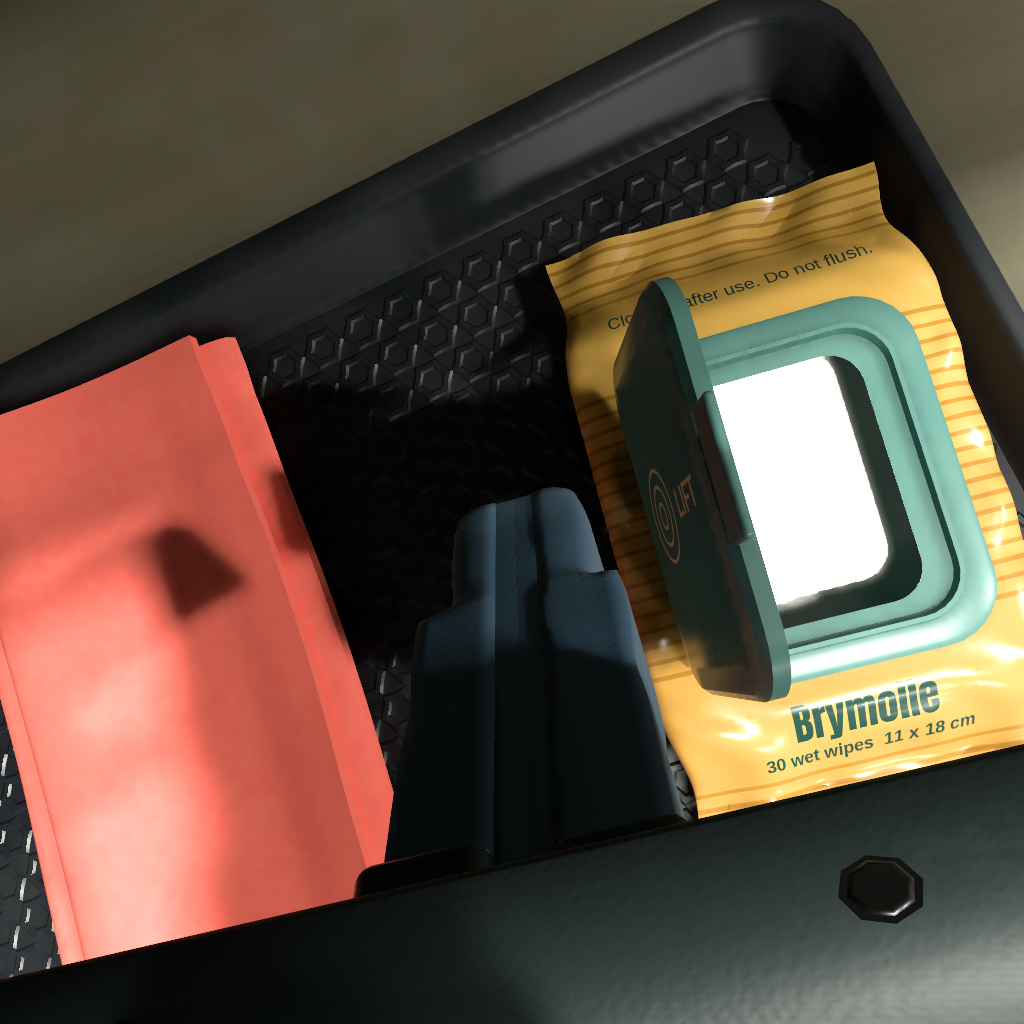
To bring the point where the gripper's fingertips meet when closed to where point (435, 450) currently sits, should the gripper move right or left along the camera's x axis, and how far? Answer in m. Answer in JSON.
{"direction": "left", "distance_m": 0.024}

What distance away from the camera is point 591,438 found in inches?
8.91

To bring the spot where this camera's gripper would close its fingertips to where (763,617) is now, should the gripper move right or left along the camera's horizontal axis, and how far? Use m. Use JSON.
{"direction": "right", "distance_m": 0.037}

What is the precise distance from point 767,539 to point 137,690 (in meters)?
0.169

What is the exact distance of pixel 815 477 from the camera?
22.7cm

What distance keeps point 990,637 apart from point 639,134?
15.7 centimetres

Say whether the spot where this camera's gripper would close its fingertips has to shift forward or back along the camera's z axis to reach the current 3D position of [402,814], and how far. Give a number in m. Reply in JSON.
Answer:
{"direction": "back", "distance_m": 0.061}

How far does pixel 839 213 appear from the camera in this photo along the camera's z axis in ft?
0.774

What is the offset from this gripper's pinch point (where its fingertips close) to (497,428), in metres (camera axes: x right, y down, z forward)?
(-0.007, -0.029, 0.103)

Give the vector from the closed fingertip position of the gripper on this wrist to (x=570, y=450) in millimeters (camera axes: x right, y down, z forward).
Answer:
(13, -23, 98)

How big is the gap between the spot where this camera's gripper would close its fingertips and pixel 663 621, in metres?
0.073

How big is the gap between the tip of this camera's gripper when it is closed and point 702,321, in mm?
95

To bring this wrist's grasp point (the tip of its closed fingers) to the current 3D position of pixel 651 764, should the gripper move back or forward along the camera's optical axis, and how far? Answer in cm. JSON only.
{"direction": "back", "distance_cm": 6.5}

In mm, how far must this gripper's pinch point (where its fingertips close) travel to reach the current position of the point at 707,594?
39

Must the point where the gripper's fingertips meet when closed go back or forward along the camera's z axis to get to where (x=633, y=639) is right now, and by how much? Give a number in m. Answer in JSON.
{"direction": "back", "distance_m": 0.045}

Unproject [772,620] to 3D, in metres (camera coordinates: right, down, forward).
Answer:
(0.041, 0.017, 0.147)

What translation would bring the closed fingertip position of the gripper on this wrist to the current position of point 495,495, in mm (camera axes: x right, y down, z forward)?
(-8, -10, 100)

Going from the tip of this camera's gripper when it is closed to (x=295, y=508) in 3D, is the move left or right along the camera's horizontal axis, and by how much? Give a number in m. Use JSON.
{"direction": "left", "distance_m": 0.062}

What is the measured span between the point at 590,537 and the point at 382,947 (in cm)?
8.1

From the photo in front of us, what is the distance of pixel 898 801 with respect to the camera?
0.197 feet
